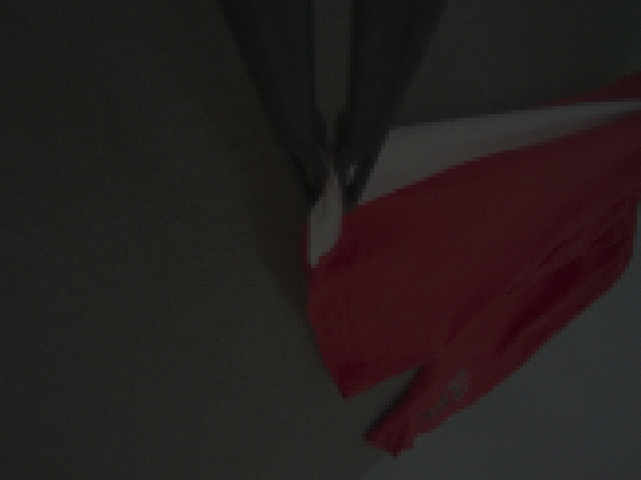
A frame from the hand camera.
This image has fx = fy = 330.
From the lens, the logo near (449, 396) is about 29.4 centimeters away.
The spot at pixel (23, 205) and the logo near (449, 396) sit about 31.9 centimeters from each other.
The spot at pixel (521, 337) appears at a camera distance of 29.3 centimeters.
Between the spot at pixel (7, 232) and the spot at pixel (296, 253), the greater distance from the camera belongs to the spot at pixel (296, 253).
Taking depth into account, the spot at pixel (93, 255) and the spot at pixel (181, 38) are 7.6 centimeters apart.
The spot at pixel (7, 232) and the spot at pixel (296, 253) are 10.0 centimeters apart.
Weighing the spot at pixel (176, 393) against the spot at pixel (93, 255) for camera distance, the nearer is the spot at pixel (93, 255).
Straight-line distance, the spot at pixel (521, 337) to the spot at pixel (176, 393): 28.2 centimeters.
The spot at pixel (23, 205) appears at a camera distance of 9.3 centimeters.
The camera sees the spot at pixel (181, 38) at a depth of 9.5 centimeters.
